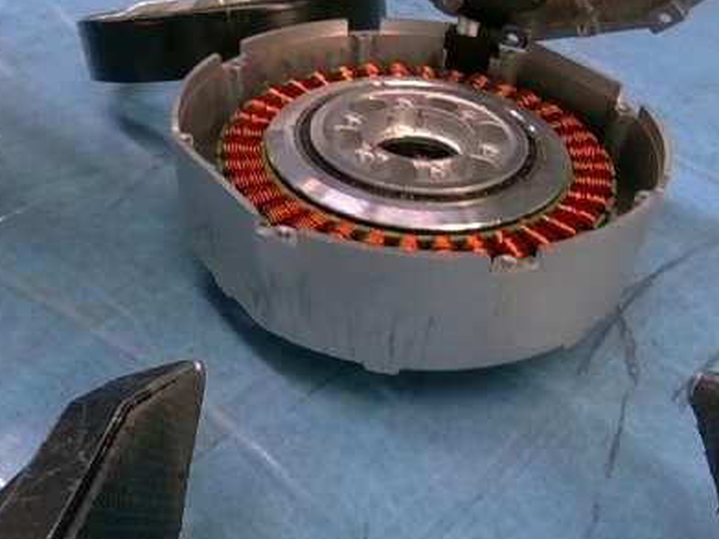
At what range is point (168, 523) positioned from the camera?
87mm

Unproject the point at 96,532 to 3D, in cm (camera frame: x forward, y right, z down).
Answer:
(6.6, -2.4, 2.5)

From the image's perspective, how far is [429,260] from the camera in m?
0.107

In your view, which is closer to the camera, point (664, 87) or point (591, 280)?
point (591, 280)

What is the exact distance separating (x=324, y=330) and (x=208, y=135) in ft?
0.182

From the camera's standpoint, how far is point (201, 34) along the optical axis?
0.564ft

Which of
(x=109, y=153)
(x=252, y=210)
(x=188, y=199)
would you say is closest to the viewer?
(x=252, y=210)

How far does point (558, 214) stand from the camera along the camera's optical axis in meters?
0.132

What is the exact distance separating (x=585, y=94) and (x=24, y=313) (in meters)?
0.126

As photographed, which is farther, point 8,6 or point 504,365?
point 8,6

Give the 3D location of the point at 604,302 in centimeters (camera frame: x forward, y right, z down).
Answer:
(12.8, 4.3, 0.6)

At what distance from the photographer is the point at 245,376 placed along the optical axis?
13.5 centimetres

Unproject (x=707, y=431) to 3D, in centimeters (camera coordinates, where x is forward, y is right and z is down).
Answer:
(9.6, 4.7, 2.2)

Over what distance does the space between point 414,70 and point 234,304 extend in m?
0.075

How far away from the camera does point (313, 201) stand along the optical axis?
12.9cm

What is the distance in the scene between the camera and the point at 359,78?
173mm

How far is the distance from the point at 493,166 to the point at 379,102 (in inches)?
1.28

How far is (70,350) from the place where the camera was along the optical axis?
13.8 centimetres

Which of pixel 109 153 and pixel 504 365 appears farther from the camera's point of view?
pixel 109 153

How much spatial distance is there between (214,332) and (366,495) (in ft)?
0.152

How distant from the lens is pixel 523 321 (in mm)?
118

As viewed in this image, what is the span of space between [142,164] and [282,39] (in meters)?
0.049

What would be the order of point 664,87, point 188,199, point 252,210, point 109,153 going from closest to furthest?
point 252,210 < point 188,199 < point 109,153 < point 664,87
